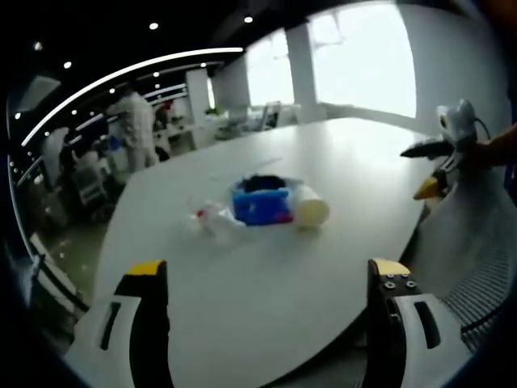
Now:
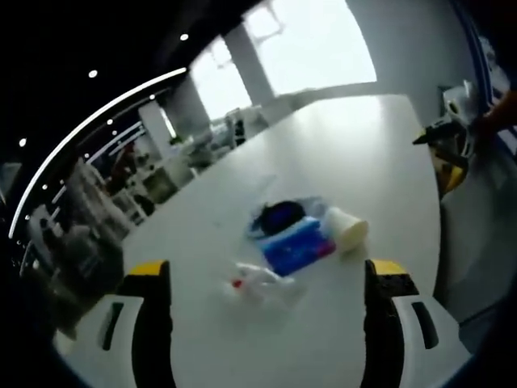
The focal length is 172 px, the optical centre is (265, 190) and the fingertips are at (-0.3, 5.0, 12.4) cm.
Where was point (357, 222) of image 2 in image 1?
[317, 200]
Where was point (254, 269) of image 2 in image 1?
[217, 206]
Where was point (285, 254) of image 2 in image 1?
[249, 208]
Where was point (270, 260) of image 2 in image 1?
[235, 209]
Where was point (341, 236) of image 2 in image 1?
[299, 208]
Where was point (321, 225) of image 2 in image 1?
[289, 196]
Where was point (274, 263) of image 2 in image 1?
[237, 212]
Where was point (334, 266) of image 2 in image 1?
[286, 233]
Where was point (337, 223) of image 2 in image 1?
[301, 197]
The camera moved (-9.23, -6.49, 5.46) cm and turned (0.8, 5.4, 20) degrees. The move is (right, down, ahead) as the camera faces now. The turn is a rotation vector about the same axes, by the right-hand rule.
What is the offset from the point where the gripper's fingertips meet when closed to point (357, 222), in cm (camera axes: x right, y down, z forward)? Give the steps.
Same point in image 1: (317, 200)
Lens distortion: too large to triangulate
Estimated depth ~ 26.7 cm
Right of the camera ~ 16.1 cm
Down from the camera ~ 5.6 cm
From the fingertips = (right, down, depth) - fingertips = (16.1, 5.6, 26.7) - (-0.3, 5.0, 12.4) = (16.4, 0.6, 14.3) cm
Would the fingertips close on that exact spot? no
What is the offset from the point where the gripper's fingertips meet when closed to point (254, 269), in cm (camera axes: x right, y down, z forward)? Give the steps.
Same point in image 1: (217, 206)
Lens distortion: small
With the camera's turn undone = (217, 206) rotated by (-0.8, -5.4, -20) degrees = (208, 228)
Disparity in x = 208 - 254 = -46 px
Pixels from centre = 208 - 265 = -57 px
Depth = (focal length * move right - pixels from centre * move ahead) / disparity = (172 * (-9.23) - (-57) * 5.46) / (-46) = (-1587.56 - (-311.22)) / (-46) = -1276.34 / (-46) = 27.7 cm
Right of the camera ~ -1.9 cm
Down from the camera ~ 13.7 cm
From the fingertips = (right, down, depth) - fingertips = (-1.9, 13.7, 27.7) - (-0.3, 5.0, 12.4) = (-1.6, 8.7, 15.3) cm
Would the fingertips close on that exact spot? no
